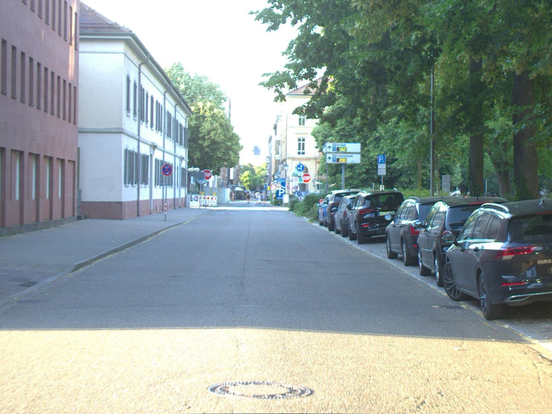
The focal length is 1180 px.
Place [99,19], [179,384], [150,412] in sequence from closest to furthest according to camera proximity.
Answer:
1. [150,412]
2. [179,384]
3. [99,19]

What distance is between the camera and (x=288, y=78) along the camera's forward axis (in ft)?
115

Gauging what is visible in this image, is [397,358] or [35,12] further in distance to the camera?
[35,12]

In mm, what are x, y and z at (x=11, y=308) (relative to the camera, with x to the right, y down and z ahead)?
(-3496, 1340, 15602)

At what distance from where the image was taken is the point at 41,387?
8832mm

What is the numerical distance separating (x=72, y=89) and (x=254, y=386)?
120 ft

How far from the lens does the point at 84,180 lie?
4861 cm

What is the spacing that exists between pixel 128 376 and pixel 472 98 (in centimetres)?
2969

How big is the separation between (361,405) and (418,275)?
14.4m

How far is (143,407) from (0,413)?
3.17 feet

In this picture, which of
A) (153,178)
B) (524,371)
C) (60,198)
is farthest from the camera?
(153,178)

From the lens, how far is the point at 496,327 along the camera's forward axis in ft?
47.0

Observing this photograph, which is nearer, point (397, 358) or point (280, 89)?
point (397, 358)

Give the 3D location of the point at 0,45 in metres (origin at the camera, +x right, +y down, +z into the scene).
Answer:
(-7.40, -4.30, 31.69)

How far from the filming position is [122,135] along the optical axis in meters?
53.5

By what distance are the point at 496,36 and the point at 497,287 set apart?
507 cm

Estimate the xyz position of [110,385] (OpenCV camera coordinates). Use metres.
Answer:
(-1.26, 1.36, 9.02)

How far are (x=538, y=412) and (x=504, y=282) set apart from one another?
610 cm

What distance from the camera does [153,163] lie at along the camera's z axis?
6282 centimetres

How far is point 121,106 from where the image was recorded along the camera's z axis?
175ft

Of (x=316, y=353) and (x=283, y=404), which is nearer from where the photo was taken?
(x=283, y=404)

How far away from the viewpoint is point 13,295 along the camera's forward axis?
17258mm

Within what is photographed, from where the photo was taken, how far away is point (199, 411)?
26.4 ft
